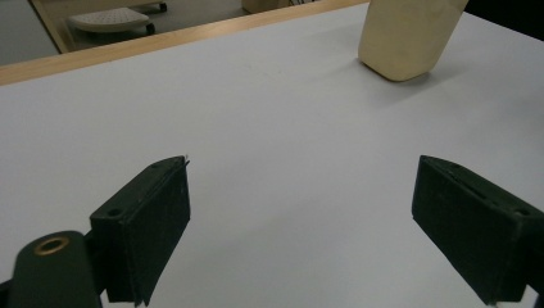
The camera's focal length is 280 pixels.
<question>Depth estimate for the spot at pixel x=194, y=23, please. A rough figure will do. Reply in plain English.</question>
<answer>The picture puts the spot at pixel x=194, y=23 at a depth of 181 centimetres.</answer>
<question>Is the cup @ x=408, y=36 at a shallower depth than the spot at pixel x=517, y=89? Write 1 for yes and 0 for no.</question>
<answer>1</answer>
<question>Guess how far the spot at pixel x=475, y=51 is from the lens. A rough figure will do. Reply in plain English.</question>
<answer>The spot at pixel x=475, y=51 lies at roughly 41 centimetres from the camera.</answer>
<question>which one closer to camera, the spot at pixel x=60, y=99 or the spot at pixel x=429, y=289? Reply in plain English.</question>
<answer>Between the spot at pixel x=60, y=99 and the spot at pixel x=429, y=289, the one that comes first in depth is the spot at pixel x=429, y=289.</answer>
